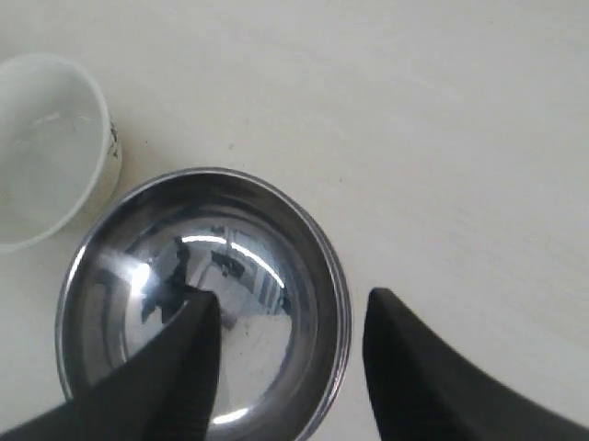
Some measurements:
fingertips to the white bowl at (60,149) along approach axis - 22.2 cm
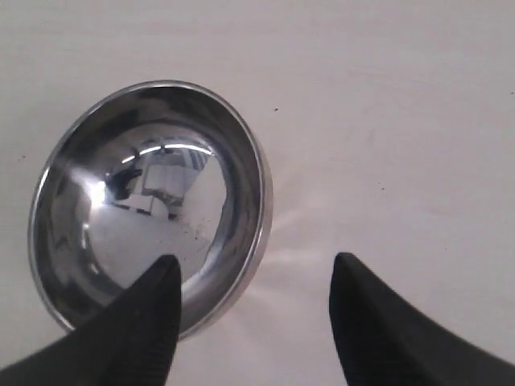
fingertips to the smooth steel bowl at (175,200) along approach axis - 14.2 cm
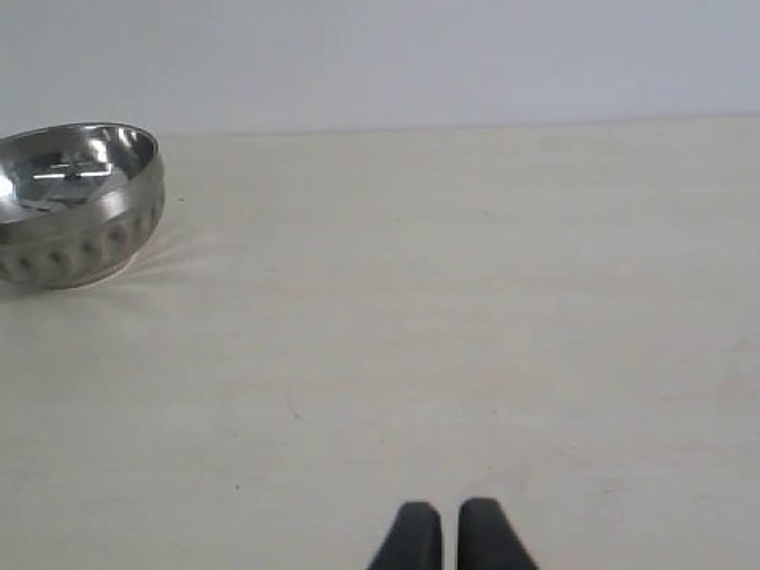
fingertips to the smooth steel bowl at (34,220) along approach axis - 31.8 cm
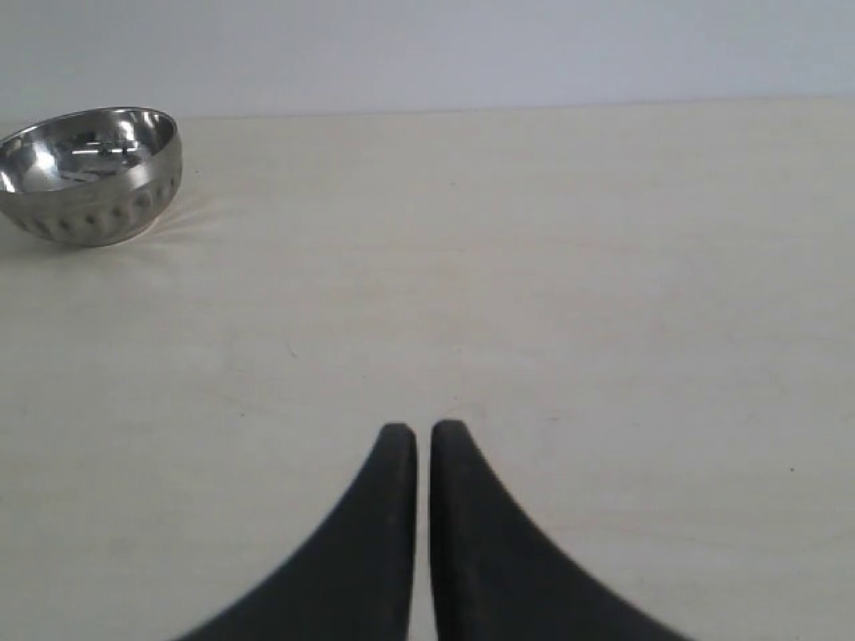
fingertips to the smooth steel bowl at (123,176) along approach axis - 33.4 cm
